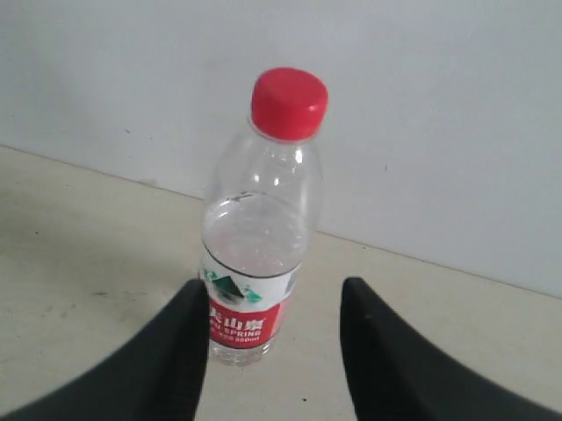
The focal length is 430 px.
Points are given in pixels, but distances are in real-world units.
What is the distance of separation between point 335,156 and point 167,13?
167 mm

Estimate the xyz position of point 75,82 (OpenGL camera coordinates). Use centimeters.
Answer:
(-17.5, 9.5, -37.4)

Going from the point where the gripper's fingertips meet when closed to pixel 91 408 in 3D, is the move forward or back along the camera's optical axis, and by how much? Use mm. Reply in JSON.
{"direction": "back", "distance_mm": 58}

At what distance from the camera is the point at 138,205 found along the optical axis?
42.7 cm

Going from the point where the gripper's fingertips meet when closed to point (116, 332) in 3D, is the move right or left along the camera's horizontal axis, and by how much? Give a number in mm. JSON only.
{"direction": "left", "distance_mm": 128}

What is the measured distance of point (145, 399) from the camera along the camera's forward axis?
6.5 centimetres

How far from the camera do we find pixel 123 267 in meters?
0.38

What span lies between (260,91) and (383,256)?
0.892ft

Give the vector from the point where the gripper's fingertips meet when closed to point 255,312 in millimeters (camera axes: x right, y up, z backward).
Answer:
(-16, -41, -150)

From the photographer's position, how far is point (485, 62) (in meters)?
0.28

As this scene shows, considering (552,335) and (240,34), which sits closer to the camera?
(240,34)

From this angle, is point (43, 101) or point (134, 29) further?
point (43, 101)

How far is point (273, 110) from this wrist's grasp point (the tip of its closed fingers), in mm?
98

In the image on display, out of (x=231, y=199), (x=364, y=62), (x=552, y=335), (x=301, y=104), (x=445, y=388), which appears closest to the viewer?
(x=445, y=388)

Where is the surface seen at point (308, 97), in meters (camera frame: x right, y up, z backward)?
(0.013, 0.042, -0.189)

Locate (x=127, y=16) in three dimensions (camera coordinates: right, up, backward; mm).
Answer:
(-111, 129, -318)

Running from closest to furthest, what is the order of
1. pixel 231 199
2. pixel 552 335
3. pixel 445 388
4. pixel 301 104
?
pixel 445 388
pixel 301 104
pixel 231 199
pixel 552 335

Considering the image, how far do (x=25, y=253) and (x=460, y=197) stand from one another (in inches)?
14.48

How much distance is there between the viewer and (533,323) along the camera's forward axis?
38.4 centimetres

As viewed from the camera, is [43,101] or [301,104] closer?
[301,104]

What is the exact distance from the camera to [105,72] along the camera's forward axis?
35.9 centimetres

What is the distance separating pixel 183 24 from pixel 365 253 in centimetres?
25.7

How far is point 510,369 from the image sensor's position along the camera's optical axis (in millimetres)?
352

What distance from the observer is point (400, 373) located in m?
0.07

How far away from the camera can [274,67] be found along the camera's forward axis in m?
0.32

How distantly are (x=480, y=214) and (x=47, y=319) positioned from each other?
355 mm

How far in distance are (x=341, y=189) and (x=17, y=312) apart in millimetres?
278
